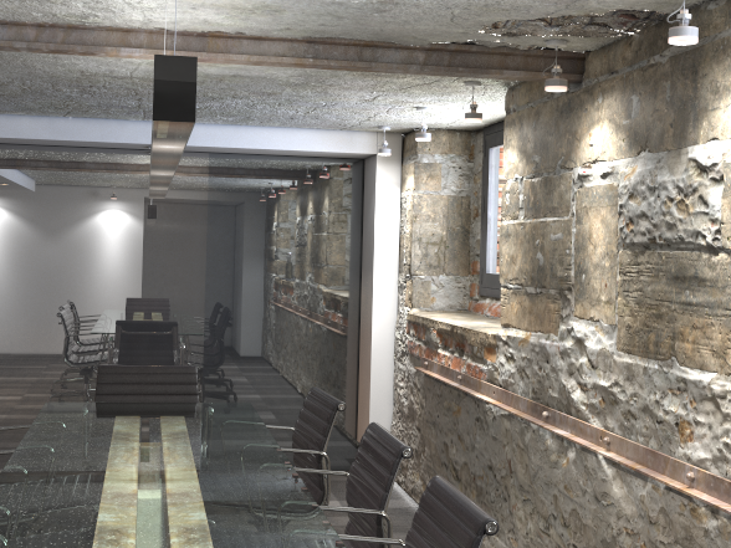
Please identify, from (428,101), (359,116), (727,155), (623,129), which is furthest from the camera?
(359,116)

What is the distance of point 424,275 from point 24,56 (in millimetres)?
2883

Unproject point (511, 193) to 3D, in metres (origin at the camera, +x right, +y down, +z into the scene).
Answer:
(0.62, -0.35, 4.72)

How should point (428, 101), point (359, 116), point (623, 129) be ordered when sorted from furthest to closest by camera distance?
1. point (359, 116)
2. point (428, 101)
3. point (623, 129)

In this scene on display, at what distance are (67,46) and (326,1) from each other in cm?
97

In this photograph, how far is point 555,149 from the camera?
13.9ft

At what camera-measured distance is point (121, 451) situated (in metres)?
3.77

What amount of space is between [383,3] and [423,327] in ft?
10.1

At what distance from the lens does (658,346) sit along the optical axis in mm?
3354

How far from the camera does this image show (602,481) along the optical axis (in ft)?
12.3

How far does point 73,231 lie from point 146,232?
0.44 meters

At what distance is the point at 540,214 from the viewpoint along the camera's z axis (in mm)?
4377

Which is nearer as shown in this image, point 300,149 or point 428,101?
point 428,101

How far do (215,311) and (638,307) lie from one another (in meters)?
3.90

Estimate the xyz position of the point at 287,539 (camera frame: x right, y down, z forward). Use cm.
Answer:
(-19, 65, 270)

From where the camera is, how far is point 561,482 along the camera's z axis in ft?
13.4

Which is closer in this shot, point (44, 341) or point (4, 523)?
point (4, 523)

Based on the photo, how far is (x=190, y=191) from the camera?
6.92m

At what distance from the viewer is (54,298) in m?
6.77

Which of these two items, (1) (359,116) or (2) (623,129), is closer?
(2) (623,129)

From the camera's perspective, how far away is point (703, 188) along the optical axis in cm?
308

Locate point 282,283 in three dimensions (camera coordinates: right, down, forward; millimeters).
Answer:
(-528, 62, 7023)

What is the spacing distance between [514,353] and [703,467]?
163 cm
